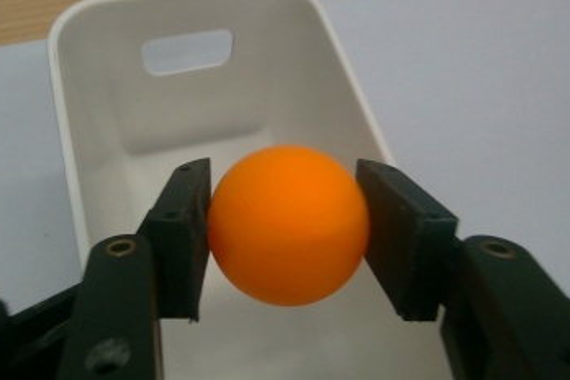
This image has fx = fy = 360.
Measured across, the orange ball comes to 0.041 meters.
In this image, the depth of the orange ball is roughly 0.082 meters.
